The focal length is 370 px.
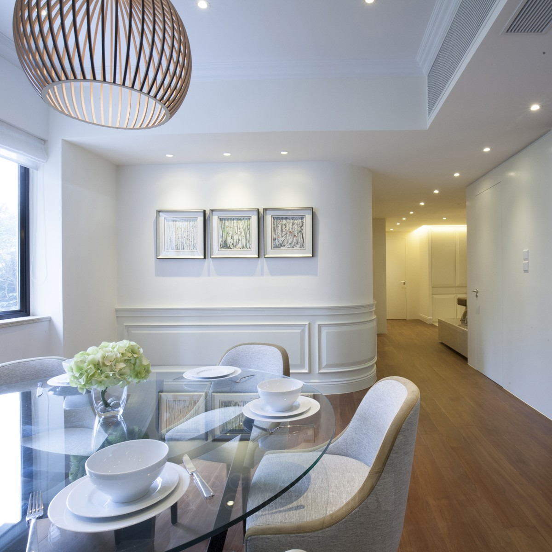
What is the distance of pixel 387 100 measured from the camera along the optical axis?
3.13 meters

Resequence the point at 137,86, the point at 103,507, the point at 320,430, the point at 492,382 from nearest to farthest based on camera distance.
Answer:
the point at 103,507
the point at 320,430
the point at 137,86
the point at 492,382

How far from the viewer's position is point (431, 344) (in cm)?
656

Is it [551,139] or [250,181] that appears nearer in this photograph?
[551,139]

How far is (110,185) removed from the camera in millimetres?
3971

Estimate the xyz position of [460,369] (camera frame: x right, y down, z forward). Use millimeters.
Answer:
(2409, 1224, 4867)

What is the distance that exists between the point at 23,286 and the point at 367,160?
348 cm

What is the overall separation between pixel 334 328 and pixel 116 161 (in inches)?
115

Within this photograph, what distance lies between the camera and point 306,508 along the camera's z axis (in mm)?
1227

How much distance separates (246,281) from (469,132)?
250 centimetres

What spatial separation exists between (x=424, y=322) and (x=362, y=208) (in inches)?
243

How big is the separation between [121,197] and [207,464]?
367 cm

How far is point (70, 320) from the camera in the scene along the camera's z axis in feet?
10.9

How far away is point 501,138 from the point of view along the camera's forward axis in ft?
10.8

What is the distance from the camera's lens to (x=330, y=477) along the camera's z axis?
4.63 feet

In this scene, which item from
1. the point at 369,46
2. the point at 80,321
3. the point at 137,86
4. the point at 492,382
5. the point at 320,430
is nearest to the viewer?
the point at 320,430

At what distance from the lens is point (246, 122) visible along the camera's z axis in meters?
3.16

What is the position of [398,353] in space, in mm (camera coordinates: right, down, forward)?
(1918, 1220, 5824)

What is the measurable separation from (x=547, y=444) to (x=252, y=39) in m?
3.70

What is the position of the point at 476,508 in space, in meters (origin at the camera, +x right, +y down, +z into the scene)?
(1.09, 1.26, 2.02)

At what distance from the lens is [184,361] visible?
402 cm

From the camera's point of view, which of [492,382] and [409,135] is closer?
[409,135]

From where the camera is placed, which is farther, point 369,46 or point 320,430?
point 369,46
